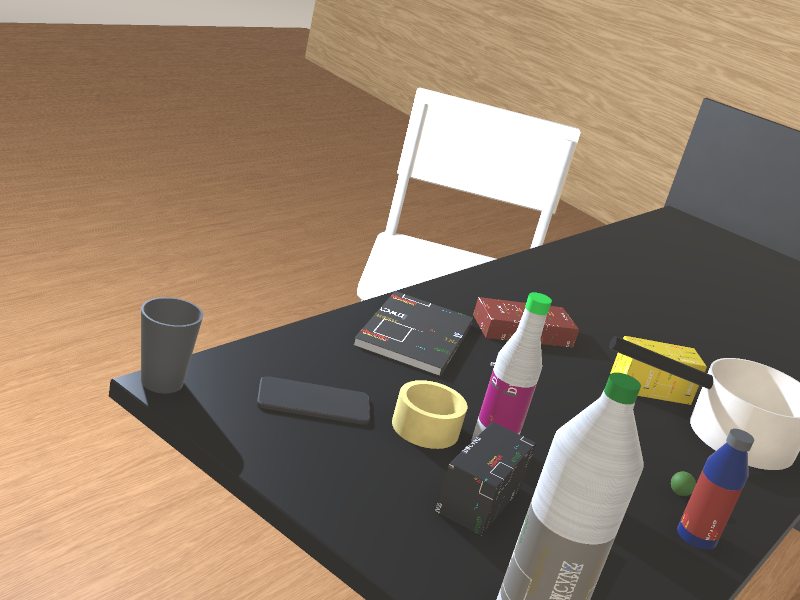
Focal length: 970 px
Figure out the depth difference between the spot at pixel (x=391, y=284) and the closer bottle at (x=516, y=371)
A rough figure will do. Roughly 1.0 meters
Figure out the depth difference between the spot at pixel (x=447, y=331) and the closer spot at pixel (x=485, y=486)
A rough figure will do. Roughly 0.5 meters
Figure out the depth difference between the spot at pixel (x=595, y=114) and the closer spot at pixel (x=549, y=556)
A rough figure will do. Roughly 3.6 meters
Figure out the depth difference between the spot at pixel (x=743, y=381) and the closer cup at (x=167, y=342)
A rough figure will do. Roughly 0.3 meters
What is the distance between the cup at (x=167, y=342) and the bottle at (x=516, y=371), measured point to point? A rough figure will do. Roughly 0.4 meters
Estimate the distance that separates the spot at pixel (x=391, y=284) and the ball at (x=683, y=483). A rough figure will do. Roughly 1.1 meters
Range to the ball at (x=683, y=483)? A rough figure will do. Roughly 1.3 meters
Could you estimate how far the spot at pixel (x=501, y=471) is from the camera? A rough figure will do. Roughly 1.2 meters
